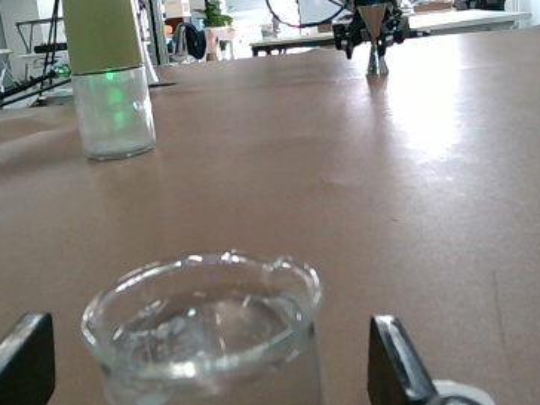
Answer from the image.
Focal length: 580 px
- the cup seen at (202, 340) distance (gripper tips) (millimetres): 27
